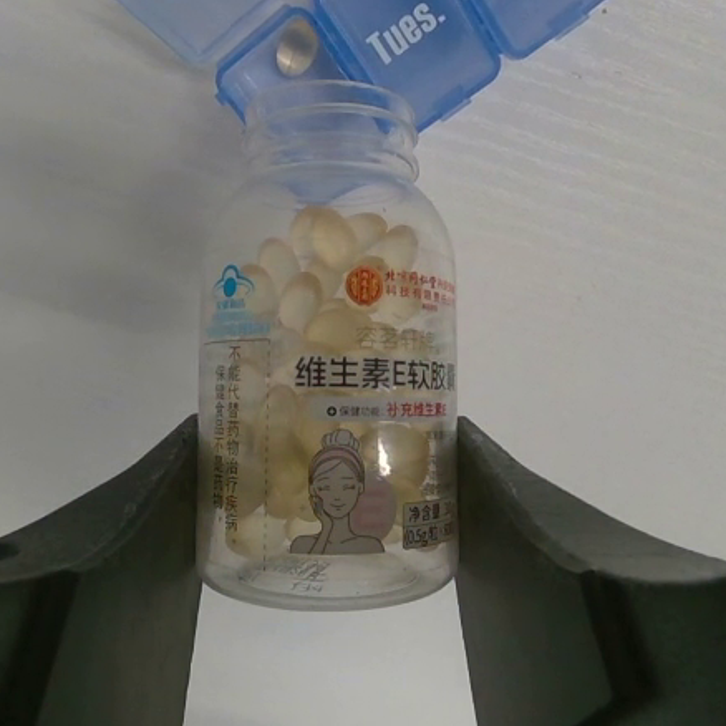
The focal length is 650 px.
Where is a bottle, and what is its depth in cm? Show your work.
Pixel: (330, 398)
Endpoints: (327, 82), (327, 609)
Apparent size = 609 - 82 = 527 px
Real size ≈ 9.3 cm
Depth = focal length * real size / apparent size = 650 * 9.3 / 527 = 11.5 cm
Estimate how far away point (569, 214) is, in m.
0.18
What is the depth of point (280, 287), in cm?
11.1
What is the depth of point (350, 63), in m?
0.14
